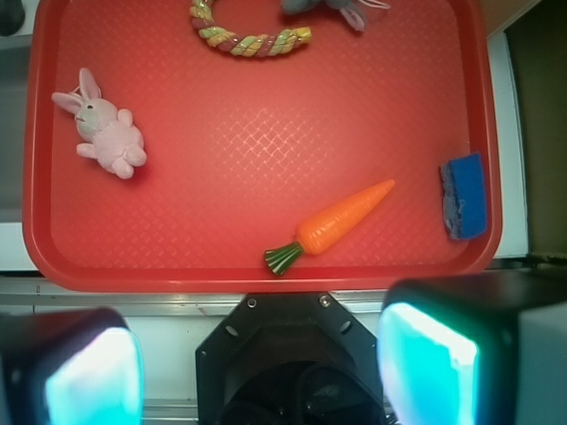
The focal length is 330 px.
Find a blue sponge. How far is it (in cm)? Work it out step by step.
Position in the image: (465, 196)
Edge pixels: (461, 157), (467, 239)
Span in the image = √((467 - 461)² + (239 - 157)²) = 82 px
Actual span ≈ 6.7 cm
Depth = focal length × actual span / span in the image = 330 × 6.7 / 82 = 27.0 cm
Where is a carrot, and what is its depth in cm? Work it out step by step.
Position in the image: (331, 228)
Edge pixels: (269, 267), (395, 182)
Span in the image = √((395 - 269)² + (267 - 182)²) = 152 px
Actual span ≈ 12.8 cm
Depth = focal length × actual span / span in the image = 330 × 12.8 / 152 = 27.8 cm
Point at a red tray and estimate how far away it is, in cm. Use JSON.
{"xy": [249, 146], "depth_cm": 28.0}
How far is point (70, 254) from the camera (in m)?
0.269
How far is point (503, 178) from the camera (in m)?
0.289
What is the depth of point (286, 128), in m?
0.282
